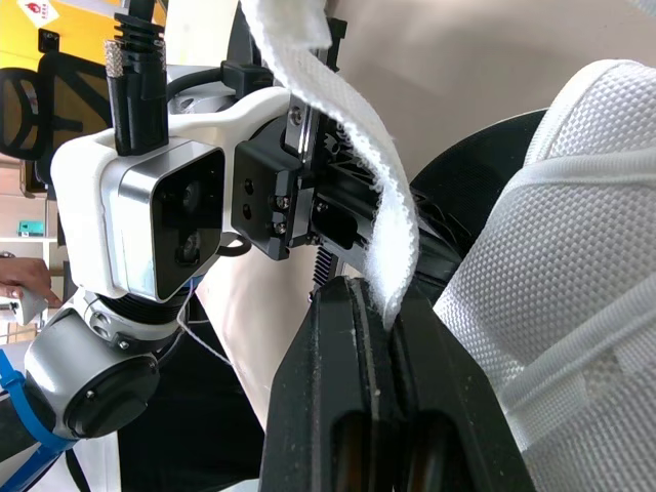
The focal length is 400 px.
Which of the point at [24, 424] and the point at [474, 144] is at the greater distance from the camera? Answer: The point at [24, 424]
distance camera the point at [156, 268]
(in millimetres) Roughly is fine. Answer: About 111 mm
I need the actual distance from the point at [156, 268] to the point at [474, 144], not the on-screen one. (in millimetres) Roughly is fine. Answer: About 105 mm
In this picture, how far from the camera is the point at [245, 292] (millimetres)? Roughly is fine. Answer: About 322 mm
